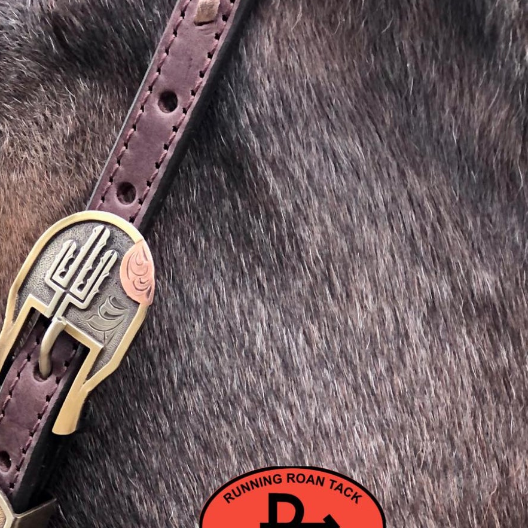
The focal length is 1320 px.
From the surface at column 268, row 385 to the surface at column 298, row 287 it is 3 cm.
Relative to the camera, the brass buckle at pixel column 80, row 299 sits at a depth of 34 cm.
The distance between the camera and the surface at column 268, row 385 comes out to 35 cm.
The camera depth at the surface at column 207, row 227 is 35 cm.
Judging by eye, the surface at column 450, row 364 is 34 cm from the camera.
